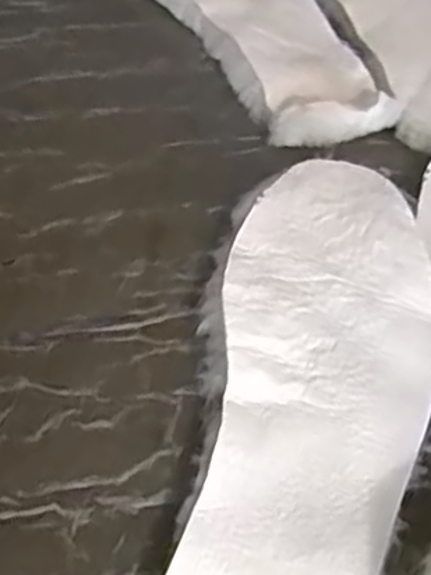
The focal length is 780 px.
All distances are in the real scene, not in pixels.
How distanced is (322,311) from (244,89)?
0.147m

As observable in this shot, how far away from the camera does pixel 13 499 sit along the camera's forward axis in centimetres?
30.8

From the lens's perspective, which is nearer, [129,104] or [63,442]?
[63,442]

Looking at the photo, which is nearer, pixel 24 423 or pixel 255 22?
pixel 24 423

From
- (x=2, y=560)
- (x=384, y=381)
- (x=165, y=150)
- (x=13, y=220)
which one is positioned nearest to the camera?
(x=2, y=560)

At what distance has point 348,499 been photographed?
1.001 feet

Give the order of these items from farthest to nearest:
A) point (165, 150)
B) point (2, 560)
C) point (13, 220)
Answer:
point (165, 150)
point (13, 220)
point (2, 560)

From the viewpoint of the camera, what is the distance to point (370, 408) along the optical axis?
32.8 centimetres

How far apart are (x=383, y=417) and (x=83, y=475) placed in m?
0.120

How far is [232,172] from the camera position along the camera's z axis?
1.347 feet

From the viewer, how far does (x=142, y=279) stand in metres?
0.370

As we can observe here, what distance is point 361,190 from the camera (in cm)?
38.9

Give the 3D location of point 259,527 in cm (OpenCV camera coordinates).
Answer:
(1.5, 8.4, 29.7)

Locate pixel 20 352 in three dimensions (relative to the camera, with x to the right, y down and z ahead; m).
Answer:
(-0.085, 0.028, 0.341)

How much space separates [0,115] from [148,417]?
18.8cm

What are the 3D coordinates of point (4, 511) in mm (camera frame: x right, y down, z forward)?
(-80, 84, 305)

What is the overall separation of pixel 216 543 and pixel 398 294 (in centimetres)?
13.6

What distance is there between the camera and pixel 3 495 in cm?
30.8

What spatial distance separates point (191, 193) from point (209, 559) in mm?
180

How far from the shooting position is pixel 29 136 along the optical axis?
408 mm

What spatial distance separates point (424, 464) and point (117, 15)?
315mm

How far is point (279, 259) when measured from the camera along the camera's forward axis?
36.3 cm

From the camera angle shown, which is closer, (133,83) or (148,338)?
(148,338)
